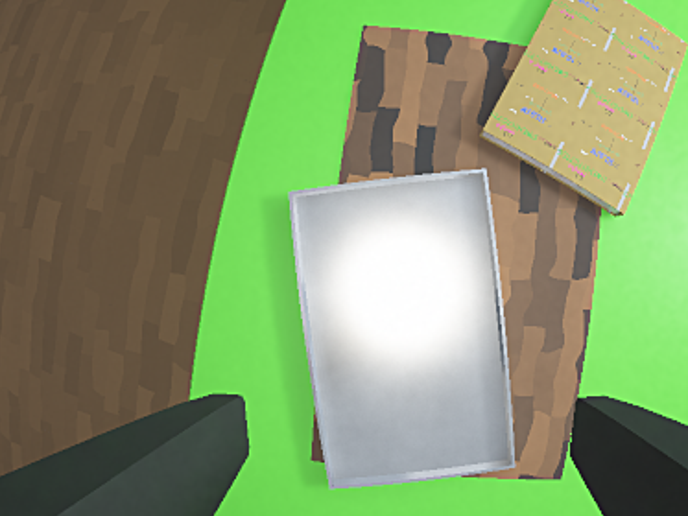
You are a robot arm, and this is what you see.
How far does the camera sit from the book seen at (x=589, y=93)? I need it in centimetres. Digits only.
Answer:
32.6
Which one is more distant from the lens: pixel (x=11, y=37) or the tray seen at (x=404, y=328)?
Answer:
pixel (x=11, y=37)
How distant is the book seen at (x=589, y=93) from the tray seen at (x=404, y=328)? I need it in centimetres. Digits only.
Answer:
25.4
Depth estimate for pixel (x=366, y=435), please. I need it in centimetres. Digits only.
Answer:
35.7
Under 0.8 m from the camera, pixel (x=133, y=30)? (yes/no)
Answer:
No
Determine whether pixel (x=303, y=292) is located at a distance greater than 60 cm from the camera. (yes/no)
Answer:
No
